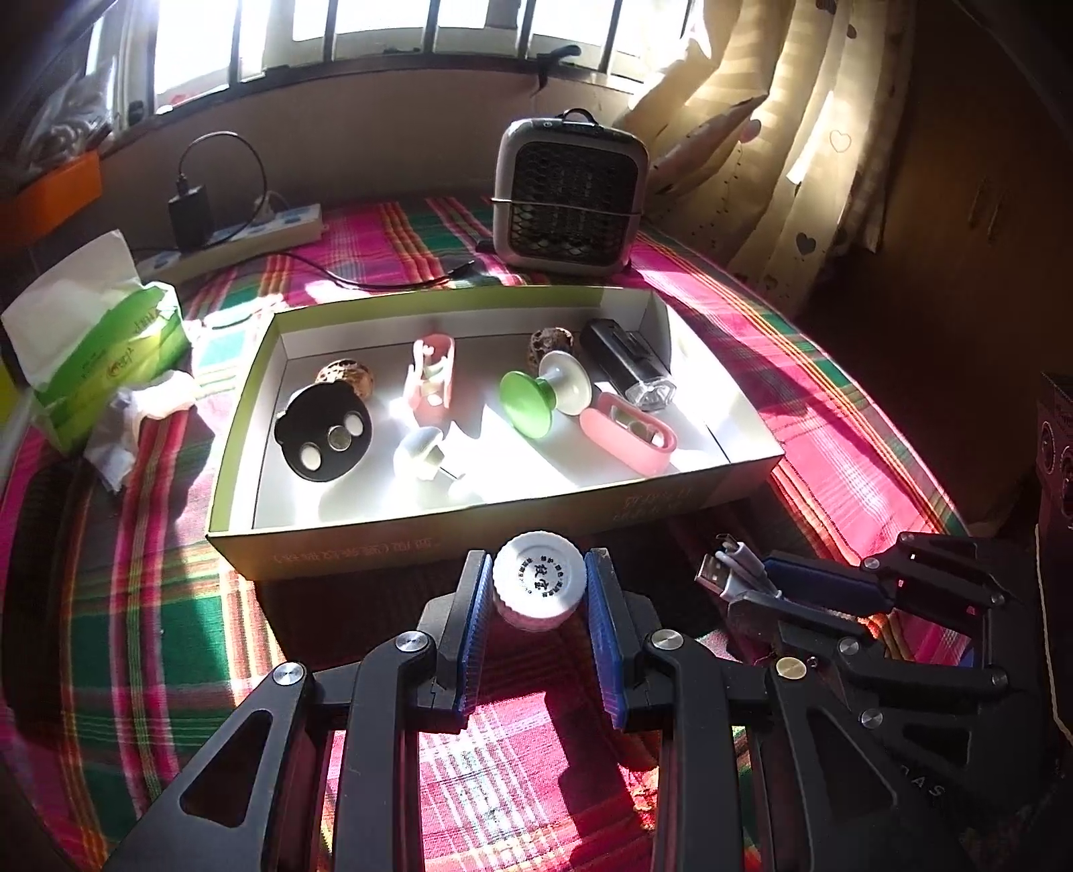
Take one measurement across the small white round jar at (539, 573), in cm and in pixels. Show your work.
Actual size ≈ 2.9 cm
Endpoints: (539, 531), (539, 631)
Apparent size = 631 - 531 = 100 px
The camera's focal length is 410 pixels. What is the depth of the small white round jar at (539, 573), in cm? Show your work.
Depth = focal length * actual size / apparent size = 410 * 2.9 / 100 = 11.9 cm
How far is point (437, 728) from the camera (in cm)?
6.4
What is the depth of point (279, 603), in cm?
13.0
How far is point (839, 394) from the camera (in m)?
0.284
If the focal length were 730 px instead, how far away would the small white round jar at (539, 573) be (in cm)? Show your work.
Depth = focal length * actual size / apparent size = 730 * 2.9 / 100 = 21.2 cm
